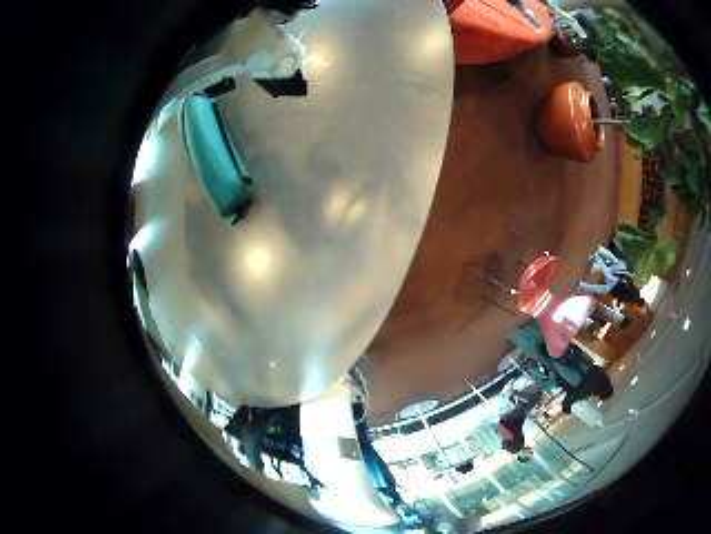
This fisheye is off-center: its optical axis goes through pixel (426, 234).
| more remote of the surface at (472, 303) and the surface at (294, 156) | The surface at (472, 303) |
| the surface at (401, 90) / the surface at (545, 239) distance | 194cm |
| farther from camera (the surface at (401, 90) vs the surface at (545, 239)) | The surface at (545, 239) |
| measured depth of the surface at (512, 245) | 135cm |
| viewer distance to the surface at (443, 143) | 12cm |
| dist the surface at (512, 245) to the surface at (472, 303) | 61cm |
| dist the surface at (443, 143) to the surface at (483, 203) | 107cm |
